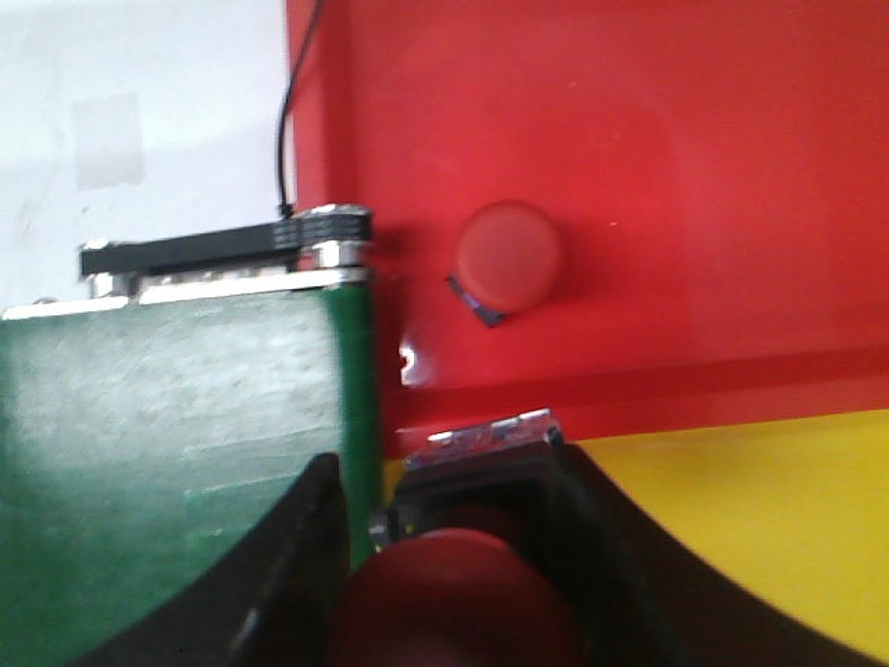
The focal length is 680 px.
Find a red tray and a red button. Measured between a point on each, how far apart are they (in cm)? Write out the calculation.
Red tray: pixel (625, 125), depth ≈ 31.0 cm
Red button: pixel (452, 605), depth ≈ 8.7 cm
Difference in the image plane ≈ 14.8 cm
Depth difference = 31.0 - 8.7 = 22.3 cm
Distance = √(difference in the image plane² + depth difference²) = √(14.8² + 22.3²) = 26.8 cm
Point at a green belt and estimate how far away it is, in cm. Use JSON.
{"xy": [182, 460], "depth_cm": 23.7}
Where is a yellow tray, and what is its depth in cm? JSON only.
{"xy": [750, 516], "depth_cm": 30.1}
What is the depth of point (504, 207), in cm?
23.1
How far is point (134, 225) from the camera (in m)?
0.312
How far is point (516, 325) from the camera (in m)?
0.304
